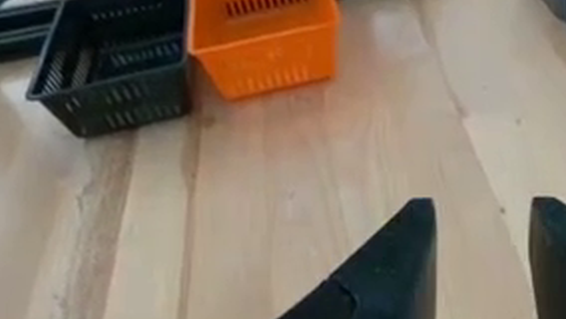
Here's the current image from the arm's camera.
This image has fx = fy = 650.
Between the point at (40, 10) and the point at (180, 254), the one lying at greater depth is the point at (40, 10).
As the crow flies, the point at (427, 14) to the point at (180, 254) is 29.9 centimetres.
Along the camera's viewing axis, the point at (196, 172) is 46.6 centimetres out.
